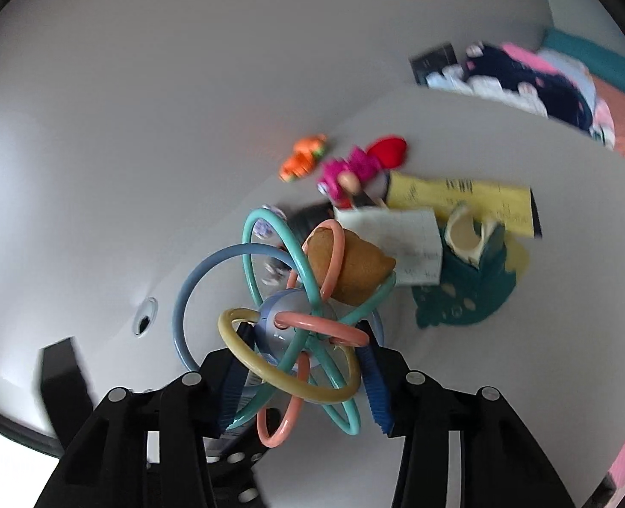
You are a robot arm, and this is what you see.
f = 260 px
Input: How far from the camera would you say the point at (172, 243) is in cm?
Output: Relative to the camera, the point at (172, 243) sits at a depth of 33.5 centimetres.
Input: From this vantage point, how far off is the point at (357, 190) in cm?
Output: By my estimate, the point at (357, 190) is 25.3 centimetres from the camera.
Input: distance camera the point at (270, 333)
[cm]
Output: The point at (270, 333) has a depth from the camera of 10.6 centimetres.
